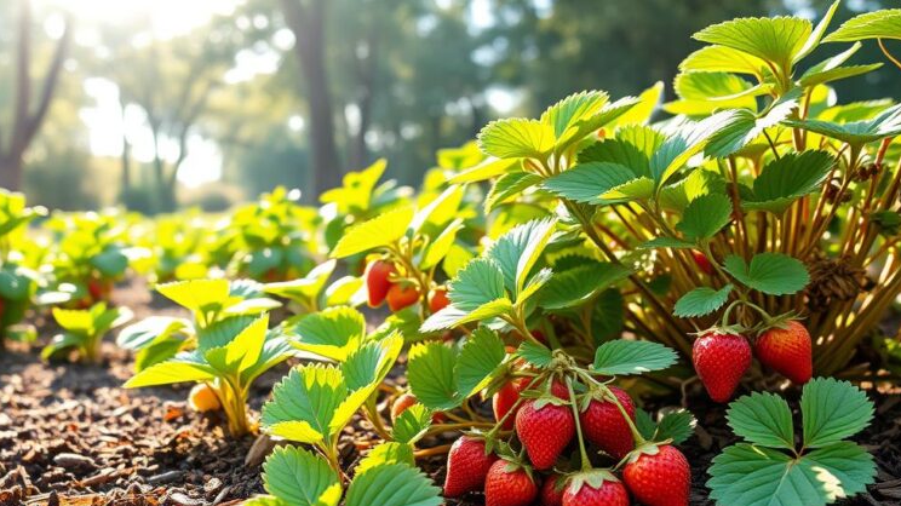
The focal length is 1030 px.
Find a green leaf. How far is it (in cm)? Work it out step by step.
Location: (785, 483)
Edges: (711, 492), (873, 471)
Apparent size = sqrt((873 - 711)**2 + (492 - 471)**2) = 163 px
Real size ~ 7.1 cm
Depth = focal length * real size / apparent size = 1030 * 7.1 / 163 = 44.9 cm
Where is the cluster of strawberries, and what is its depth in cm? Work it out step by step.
Location: (580, 486)
Edges: (454, 443), (689, 481)
Apparent size = sqrt((689 - 454)**2 + (481 - 443)**2) = 238 px
Real size ~ 10.8 cm
Depth = focal length * real size / apparent size = 1030 * 10.8 / 238 = 46.7 cm
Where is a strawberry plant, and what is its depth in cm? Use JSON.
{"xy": [321, 489], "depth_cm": 45.2}
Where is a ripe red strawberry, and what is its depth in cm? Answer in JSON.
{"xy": [661, 482], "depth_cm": 44.7}
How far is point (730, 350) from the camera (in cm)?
48.0
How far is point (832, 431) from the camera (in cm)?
45.6
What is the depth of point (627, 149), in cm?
51.4
